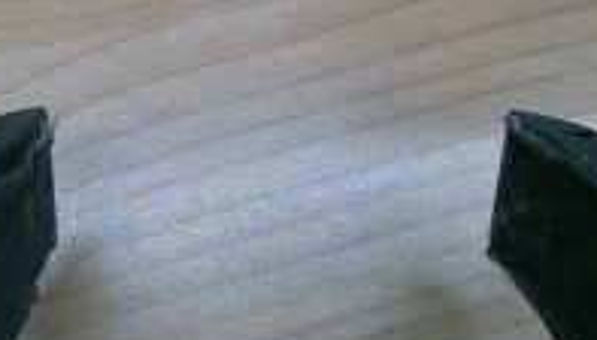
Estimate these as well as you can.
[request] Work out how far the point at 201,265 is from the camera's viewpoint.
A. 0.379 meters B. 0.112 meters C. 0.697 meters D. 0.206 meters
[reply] B. 0.112 meters
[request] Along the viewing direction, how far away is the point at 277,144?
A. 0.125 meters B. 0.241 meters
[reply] A. 0.125 meters
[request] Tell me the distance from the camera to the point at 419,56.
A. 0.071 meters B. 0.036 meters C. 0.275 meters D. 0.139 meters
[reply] D. 0.139 meters
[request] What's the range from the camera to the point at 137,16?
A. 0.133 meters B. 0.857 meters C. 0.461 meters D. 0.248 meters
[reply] A. 0.133 meters
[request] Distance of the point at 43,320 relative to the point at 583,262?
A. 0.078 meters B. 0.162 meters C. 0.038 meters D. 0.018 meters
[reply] A. 0.078 meters
